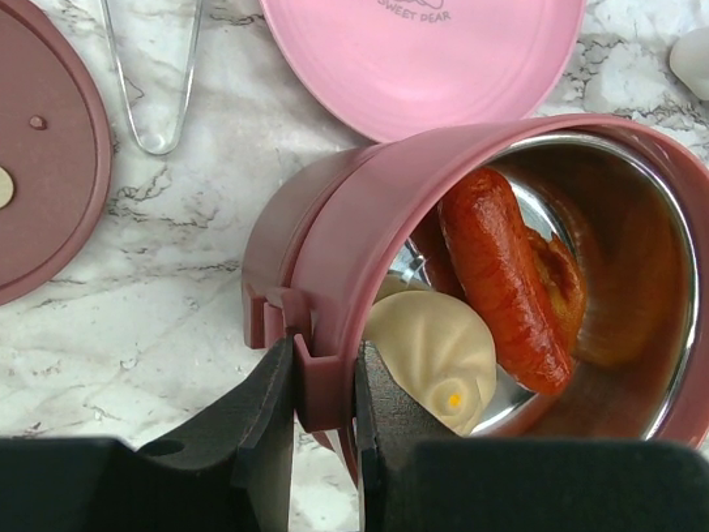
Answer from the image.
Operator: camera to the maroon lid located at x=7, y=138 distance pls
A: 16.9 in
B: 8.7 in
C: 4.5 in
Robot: B
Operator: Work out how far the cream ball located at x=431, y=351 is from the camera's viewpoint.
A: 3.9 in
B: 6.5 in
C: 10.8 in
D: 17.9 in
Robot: B
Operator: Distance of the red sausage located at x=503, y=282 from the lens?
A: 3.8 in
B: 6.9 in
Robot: B
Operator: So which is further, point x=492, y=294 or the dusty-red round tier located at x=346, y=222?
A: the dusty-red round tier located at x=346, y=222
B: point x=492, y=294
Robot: B
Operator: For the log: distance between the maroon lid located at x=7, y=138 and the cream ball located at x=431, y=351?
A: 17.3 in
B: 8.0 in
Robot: B
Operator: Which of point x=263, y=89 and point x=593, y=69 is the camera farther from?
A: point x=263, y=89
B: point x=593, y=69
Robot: B
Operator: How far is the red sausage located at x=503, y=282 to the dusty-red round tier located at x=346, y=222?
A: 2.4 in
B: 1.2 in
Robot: A
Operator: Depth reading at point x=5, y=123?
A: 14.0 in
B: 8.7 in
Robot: B
